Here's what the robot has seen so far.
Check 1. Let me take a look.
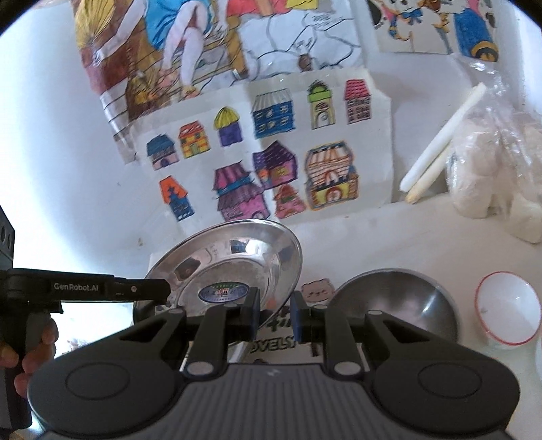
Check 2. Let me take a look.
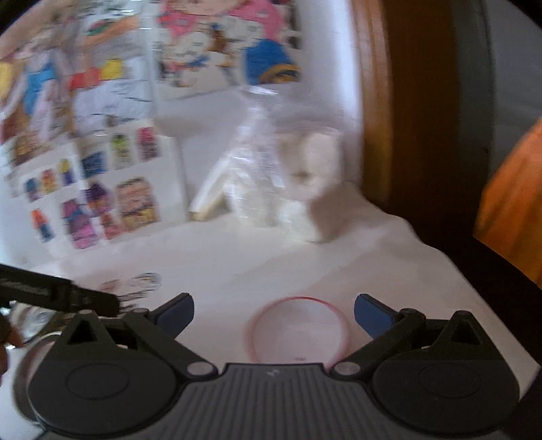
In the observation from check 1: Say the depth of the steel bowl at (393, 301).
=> 207 mm
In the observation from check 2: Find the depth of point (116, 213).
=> 419 mm
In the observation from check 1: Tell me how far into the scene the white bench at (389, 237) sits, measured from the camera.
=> 322 mm
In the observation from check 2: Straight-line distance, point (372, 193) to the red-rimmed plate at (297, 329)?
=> 329 mm
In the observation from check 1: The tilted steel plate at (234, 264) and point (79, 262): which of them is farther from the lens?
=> point (79, 262)
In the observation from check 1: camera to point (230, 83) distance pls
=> 275 mm
